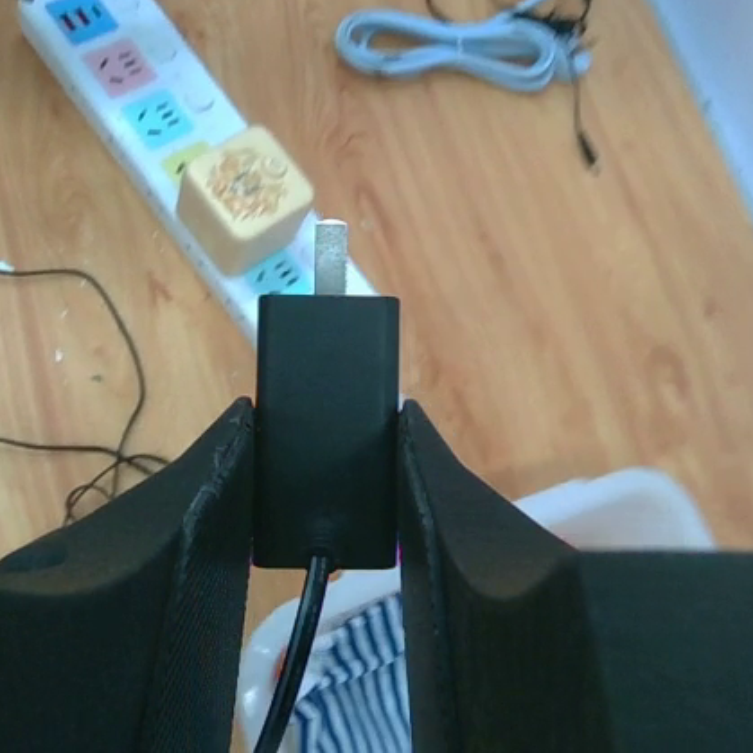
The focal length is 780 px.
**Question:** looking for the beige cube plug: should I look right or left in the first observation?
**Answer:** Left.

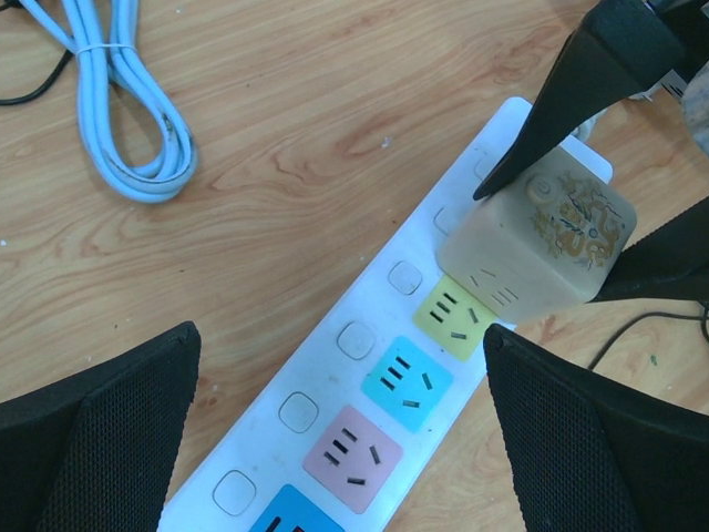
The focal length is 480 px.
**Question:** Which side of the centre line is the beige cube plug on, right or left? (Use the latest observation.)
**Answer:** Right.

